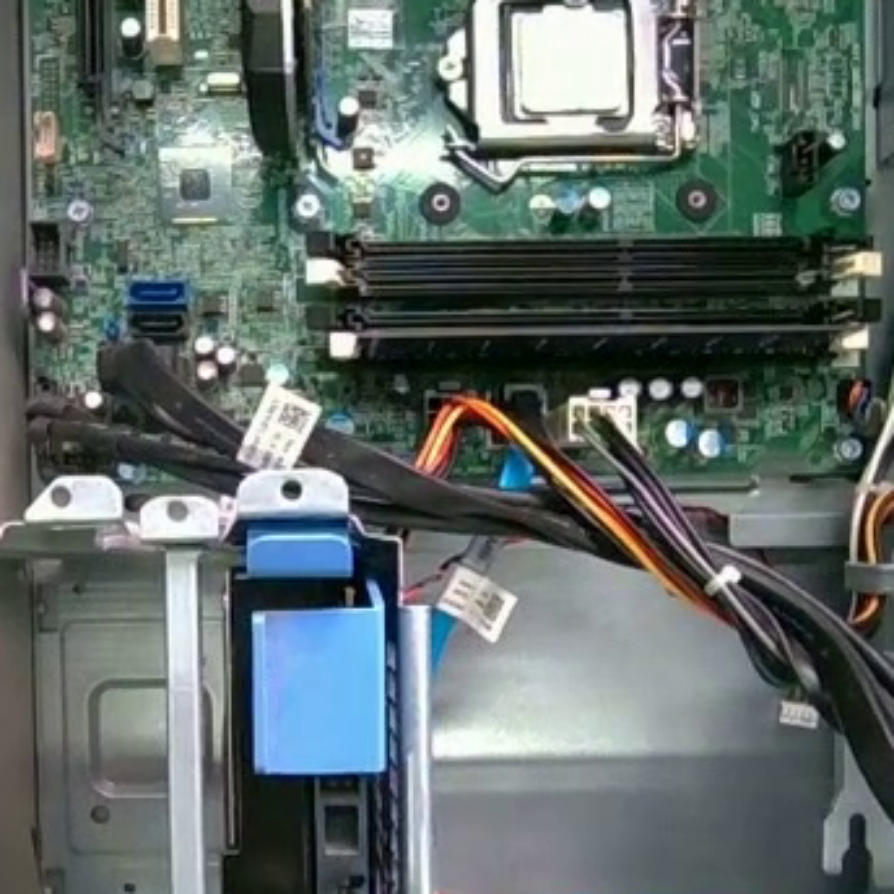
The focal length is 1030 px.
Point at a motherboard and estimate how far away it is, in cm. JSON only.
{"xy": [372, 188], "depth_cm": 29.9}
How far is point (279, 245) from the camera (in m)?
0.300
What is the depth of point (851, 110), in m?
0.299
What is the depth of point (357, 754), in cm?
16.3
